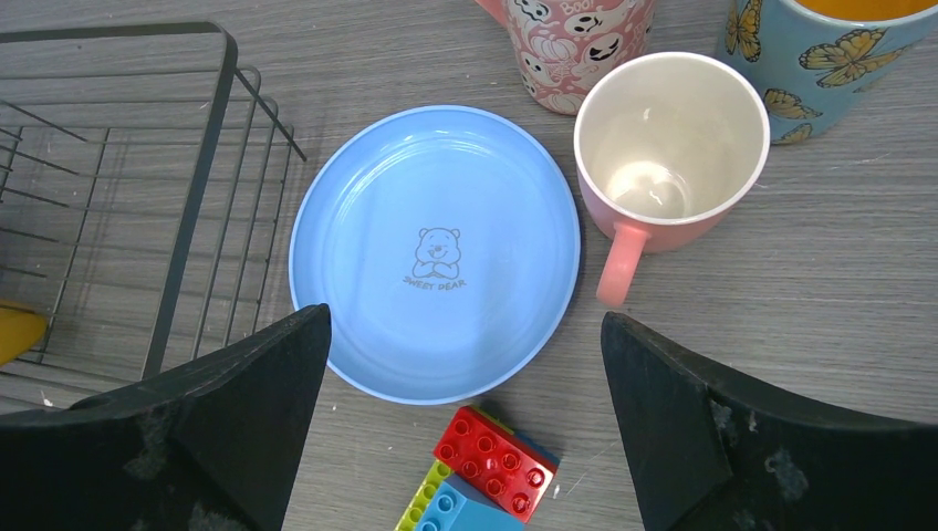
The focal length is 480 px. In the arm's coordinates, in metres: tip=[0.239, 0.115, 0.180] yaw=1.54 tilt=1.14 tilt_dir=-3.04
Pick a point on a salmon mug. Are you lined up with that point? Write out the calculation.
Salmon mug: pixel (673, 118)
Spot straight below the gripper: (532, 351)
Offset right in the image ≈ 0.084 m
Offset up in the image ≈ 0.122 m
Image right, in the arm's axes = (cos(yaw), sin(yaw)) = (cos(1.54), sin(1.54)) = (0.031, 1.000)
Image up, in the arm's axes = (-sin(yaw), cos(yaw)) = (-1.000, 0.031)
Move = offset right · image right + offset up · image up = 0.084 · (0.031, 1.000) + 0.122 · (-1.000, 0.031) = (-0.119, 0.088) m
New position = tip + move = (0.239, 0.115) + (-0.119, 0.088) = (0.120, 0.203) m
Length of the move = √((-0.119)² + 0.088²) = 0.148 m
Lined up (within 0.02 m)? 0.148 ≥ 0.02, so no
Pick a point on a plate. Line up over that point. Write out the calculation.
Plate: pixel (435, 242)
Spot straight below the gripper: (532, 351)
Offset right in the image ≈ -0.069 m
Offset up in the image ≈ 0.078 m
Image right, in the arm's axes = (cos(yaw), sin(yaw)) = (cos(1.54), sin(1.54)) = (0.031, 1.000)
Image up, in the arm's axes = (-sin(yaw), cos(yaw)) = (-1.000, 0.031)
Move = offset right · image right + offset up · image up = -0.069 · (0.031, 1.000) + 0.078 · (-1.000, 0.031) = (-0.080, -0.067) m
New position = tip + move = (0.239, 0.115) + (-0.080, -0.067) = (0.159, 0.048) m
Length of the move = √((-0.080)² + (-0.067)²) = 0.104 m
Lined up already (within 0.02 m)? 0.104 ≥ 0.02, so no
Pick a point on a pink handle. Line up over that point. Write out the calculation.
Pink handle: pixel (629, 240)
Spot straight below the gripper: (532, 351)
Offset right in the image ≈ 0.056 m
Offset up in the image ≈ 0.046 m
Image right, in the arm's axes = (cos(yaw), sin(yaw)) = (cos(1.54), sin(1.54)) = (0.031, 1.000)
Image up, in the arm's axes = (-sin(yaw), cos(yaw)) = (-1.000, 0.031)
Move = offset right · image right + offset up · image up = 0.056 · (0.031, 1.000) + 0.046 · (-1.000, 0.031) = (-0.044, 0.057) m
New position = tip + move = (0.239, 0.115) + (-0.044, 0.057) = (0.195, 0.172) m
Length of the move = √((-0.044)² + 0.057²) = 0.072 m
Lined up already (within 0.02 m)? 0.072 ≥ 0.02, so no
